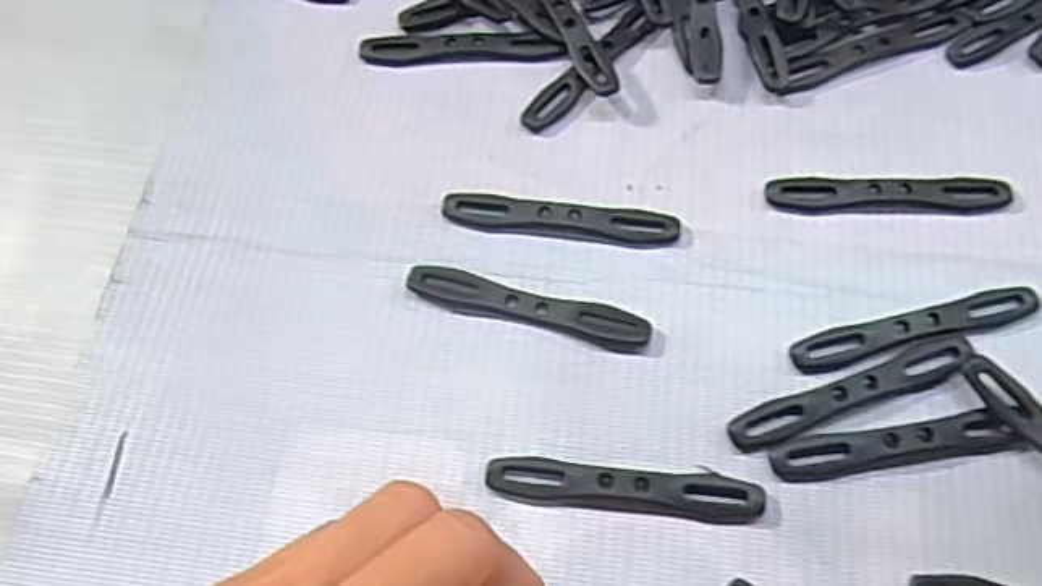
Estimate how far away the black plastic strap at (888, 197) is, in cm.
26.0
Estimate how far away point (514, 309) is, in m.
0.25
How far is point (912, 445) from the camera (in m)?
0.23
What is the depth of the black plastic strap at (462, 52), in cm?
29.1
